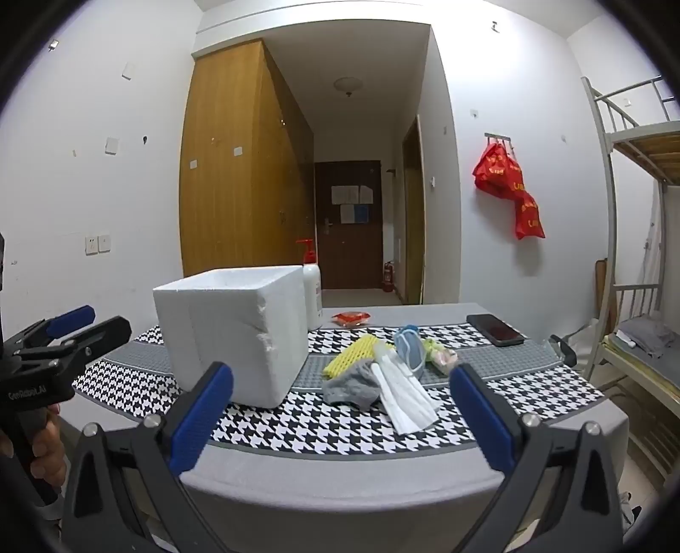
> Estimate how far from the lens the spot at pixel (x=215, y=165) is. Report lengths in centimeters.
146.5 centimeters or so.
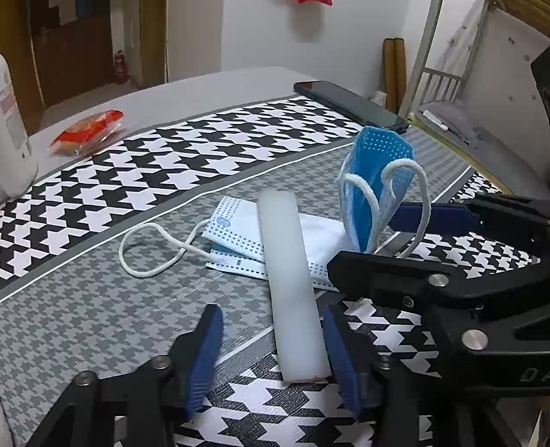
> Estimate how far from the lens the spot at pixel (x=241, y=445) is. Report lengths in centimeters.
8.4 centimeters or so.
